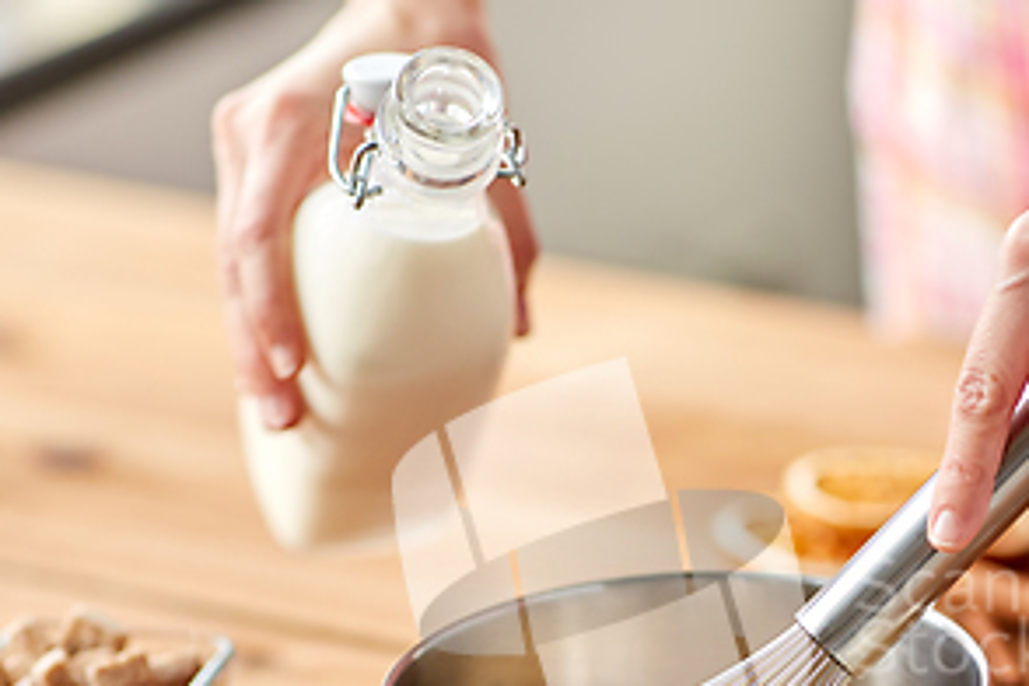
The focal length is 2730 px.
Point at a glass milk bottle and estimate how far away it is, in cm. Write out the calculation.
Pixel: (393, 295)
Edges: (323, 547), (456, 50)
Apparent size = sqrt((456 - 323)^2 + (547 - 50)^2) = 514 px
True size ≈ 14.9 cm
Distance from the camera = focal length * true size / apparent size = 2730 * 14.9 / 514 = 79.1 cm
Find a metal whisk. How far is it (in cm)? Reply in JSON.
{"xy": [806, 652], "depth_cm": 72.0}
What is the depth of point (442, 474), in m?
0.82
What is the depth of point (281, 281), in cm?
81.1
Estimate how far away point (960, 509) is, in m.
0.69
